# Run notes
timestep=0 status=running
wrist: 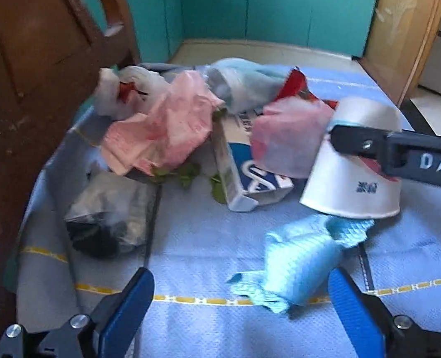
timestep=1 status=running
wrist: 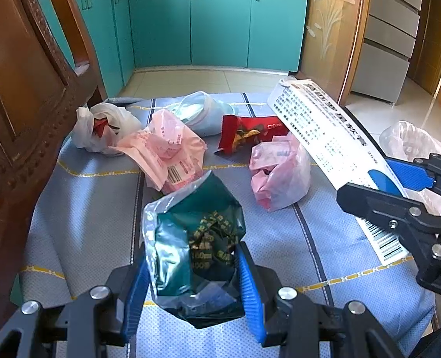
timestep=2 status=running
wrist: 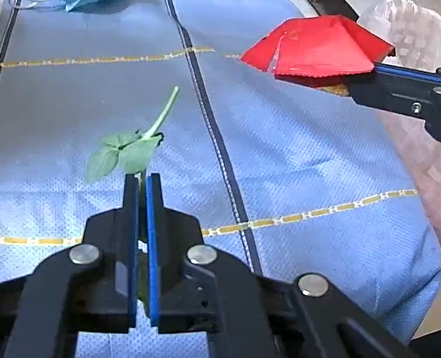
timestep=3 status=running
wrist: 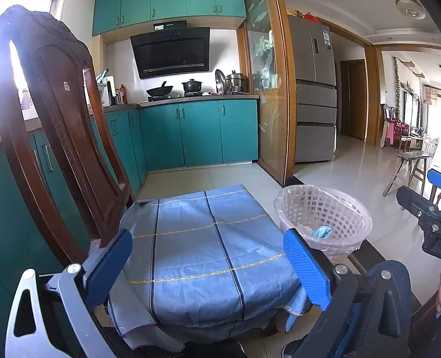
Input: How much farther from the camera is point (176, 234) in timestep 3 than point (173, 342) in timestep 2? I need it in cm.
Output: 28.1 cm.
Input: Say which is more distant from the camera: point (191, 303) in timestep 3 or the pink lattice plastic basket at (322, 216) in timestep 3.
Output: The pink lattice plastic basket at (322, 216) in timestep 3.
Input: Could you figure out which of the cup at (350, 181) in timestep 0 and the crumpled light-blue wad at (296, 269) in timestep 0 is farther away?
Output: The cup.
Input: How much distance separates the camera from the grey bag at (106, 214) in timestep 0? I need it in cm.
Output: About 16.0 cm.
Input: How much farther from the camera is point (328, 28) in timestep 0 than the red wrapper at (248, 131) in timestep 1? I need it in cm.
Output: 115.2 cm.
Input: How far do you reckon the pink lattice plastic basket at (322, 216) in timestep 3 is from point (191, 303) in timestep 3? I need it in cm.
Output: About 47.4 cm.
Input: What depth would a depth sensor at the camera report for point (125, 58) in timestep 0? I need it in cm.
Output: About 32.5 cm.
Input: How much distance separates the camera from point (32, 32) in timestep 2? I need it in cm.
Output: About 27.4 cm.
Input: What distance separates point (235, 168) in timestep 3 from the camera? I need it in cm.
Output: About 207.2 cm.
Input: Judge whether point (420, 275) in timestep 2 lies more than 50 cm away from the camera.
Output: No.
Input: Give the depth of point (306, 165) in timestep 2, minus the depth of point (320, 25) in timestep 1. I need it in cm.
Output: -104.1 cm.
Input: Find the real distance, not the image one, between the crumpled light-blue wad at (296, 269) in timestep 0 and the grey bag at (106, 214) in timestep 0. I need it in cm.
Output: About 12.7 cm.
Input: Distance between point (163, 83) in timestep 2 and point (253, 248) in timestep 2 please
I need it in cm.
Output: About 14.5 cm.
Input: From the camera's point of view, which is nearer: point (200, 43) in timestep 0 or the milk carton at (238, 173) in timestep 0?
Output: The milk carton at (238, 173) in timestep 0.
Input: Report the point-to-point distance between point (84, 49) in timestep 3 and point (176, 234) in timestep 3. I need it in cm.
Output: About 61.9 cm.
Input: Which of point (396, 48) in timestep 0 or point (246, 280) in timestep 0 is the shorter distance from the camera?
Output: Point (246, 280) in timestep 0.
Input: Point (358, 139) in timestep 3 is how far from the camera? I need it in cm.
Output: About 371.5 cm.
